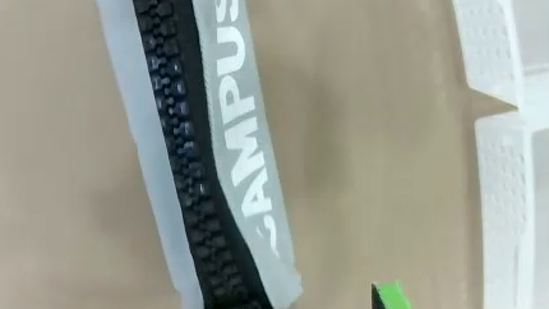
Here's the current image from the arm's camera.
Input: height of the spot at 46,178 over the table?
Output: 0.0 cm
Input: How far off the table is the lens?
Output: 27.2 cm
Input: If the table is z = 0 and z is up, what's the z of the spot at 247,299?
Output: 8.4 cm
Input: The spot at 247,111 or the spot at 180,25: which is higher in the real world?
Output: the spot at 180,25
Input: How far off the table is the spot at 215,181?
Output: 9.8 cm
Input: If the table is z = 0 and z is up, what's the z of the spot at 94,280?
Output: 0.0 cm
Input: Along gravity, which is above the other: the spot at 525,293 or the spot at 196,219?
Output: the spot at 196,219
